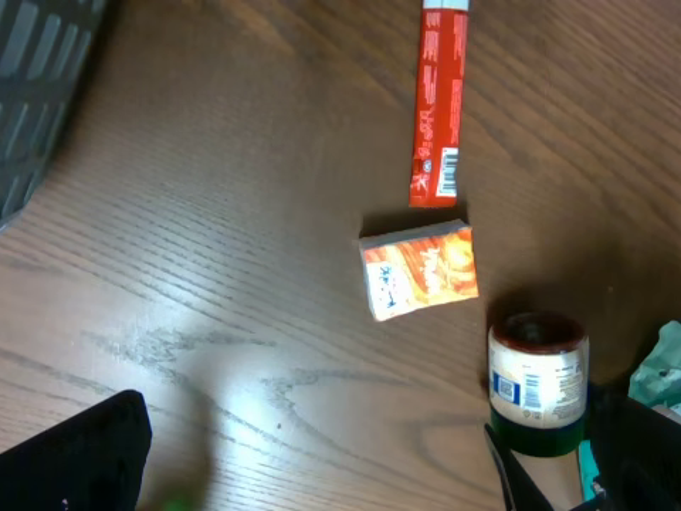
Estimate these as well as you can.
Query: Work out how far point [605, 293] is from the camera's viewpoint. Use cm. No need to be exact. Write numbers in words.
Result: Thirty-five centimetres.
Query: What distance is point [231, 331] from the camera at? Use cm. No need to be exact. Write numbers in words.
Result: Thirty-two centimetres.
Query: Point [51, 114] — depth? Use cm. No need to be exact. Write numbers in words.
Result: Twenty-five centimetres.
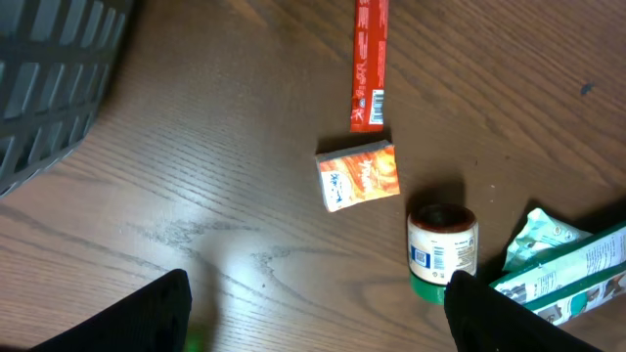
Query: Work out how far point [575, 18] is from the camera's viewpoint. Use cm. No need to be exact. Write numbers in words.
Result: Thirty-two centimetres.
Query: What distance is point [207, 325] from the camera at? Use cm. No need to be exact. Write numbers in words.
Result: Thirty-five centimetres.
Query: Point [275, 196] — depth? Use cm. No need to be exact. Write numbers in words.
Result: Thirty-two centimetres.
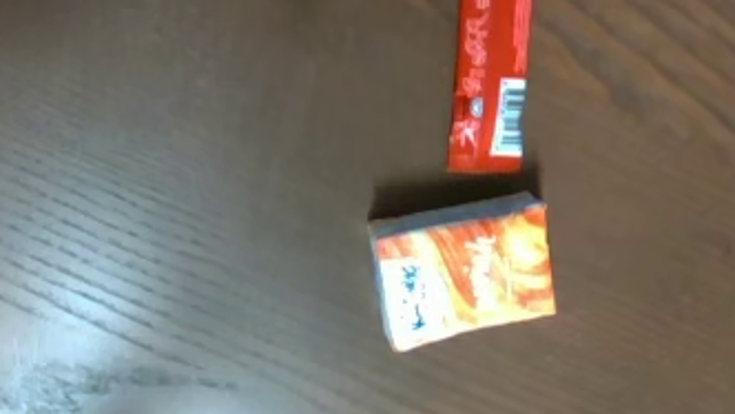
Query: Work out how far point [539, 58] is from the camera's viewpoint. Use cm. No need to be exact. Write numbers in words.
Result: Thirty-one centimetres.
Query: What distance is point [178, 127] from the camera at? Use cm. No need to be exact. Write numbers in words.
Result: Thirty centimetres.
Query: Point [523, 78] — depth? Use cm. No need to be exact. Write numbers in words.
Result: Thirty centimetres.
